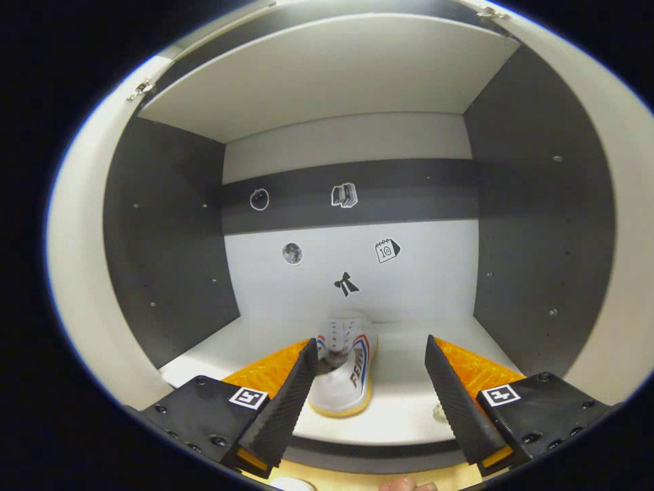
Input: Looking at this photo, is pixel x=287, y=367 or pixel x=489, y=320 farther from where the picture was taken? Answer in a sentence.
Output: From the camera's viewpoint, the farther of pixel x=287, y=367 and pixel x=489, y=320 is pixel x=489, y=320.
Input: Need to know how much deeper pixel x=239, y=294 is than pixel x=362, y=141. Report lengths in inches. A rough figure will do. Answer in a sentence.
Output: The depth offset of pixel x=239, y=294 relative to pixel x=362, y=141 is 4 in.
Input: What depth would a depth sensor at the camera report for pixel x=376, y=247? Report lengths in inches. A rough figure will do. Answer in a sentence.
Output: Pixel x=376, y=247 is at a depth of 13 in.
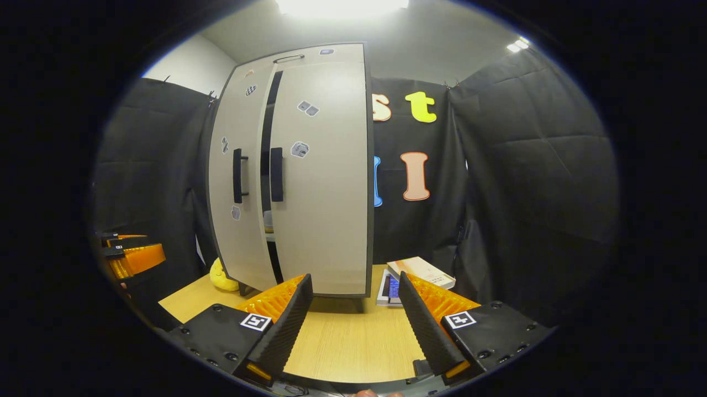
Input: Looking at this photo, is pixel x=217, y=159 or pixel x=377, y=232 farther from where the picture was taken? Answer in a sentence.
Output: From the camera's viewpoint, the farther of pixel x=217, y=159 and pixel x=377, y=232 is pixel x=377, y=232.
Input: Need to know how much deeper pixel x=235, y=214 is than pixel x=269, y=308. Report lengths in inches. A rough figure will do. Answer in a sentence.
Output: The depth offset of pixel x=235, y=214 relative to pixel x=269, y=308 is 12 in.
Input: What depth would a depth sensor at the camera report for pixel x=331, y=207? Report lengths in inches. A rough figure will do. Answer in a sentence.
Output: Pixel x=331, y=207 is at a depth of 16 in.
